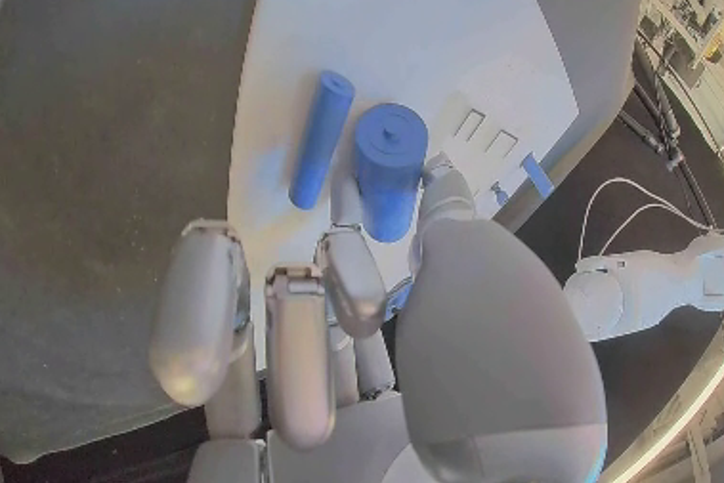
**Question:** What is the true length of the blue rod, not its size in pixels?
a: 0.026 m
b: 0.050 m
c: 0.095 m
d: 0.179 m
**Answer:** b

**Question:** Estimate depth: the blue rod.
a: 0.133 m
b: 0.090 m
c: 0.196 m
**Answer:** b

